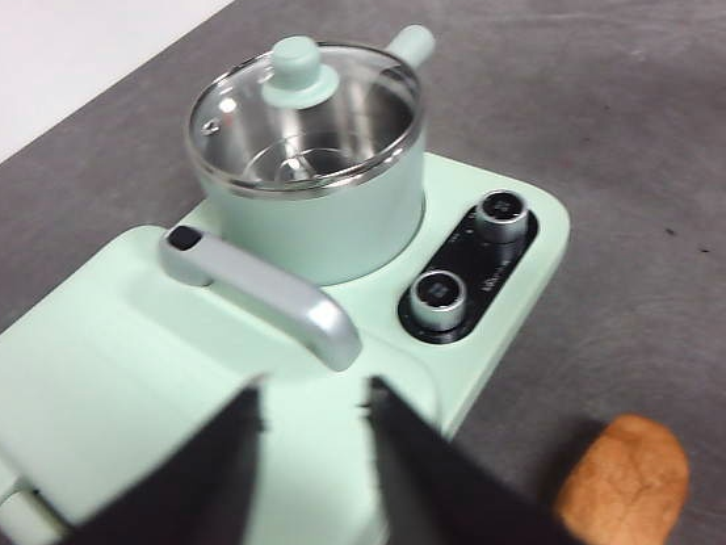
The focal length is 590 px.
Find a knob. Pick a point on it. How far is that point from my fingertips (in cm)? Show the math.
Where the fingertips would meet: at (320, 395), depth ~ 12.3 cm
Knob: at (292, 70), depth ~ 35.9 cm
Ahead = object depth - fingertip depth = 35.9 - 12.3 = 23.6 cm
Right of the fingertips ~ -1.5 cm
Down from the fingertips ~ -13.9 cm
Total distance = sqrt(ahead**2 + right**2 + down**2) = sqrt(23.6**2 + (-1.5)**2 + (-13.9)**2) = 27.4 cm
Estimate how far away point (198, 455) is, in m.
0.09
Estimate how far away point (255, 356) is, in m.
0.34
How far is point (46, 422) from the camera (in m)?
0.33
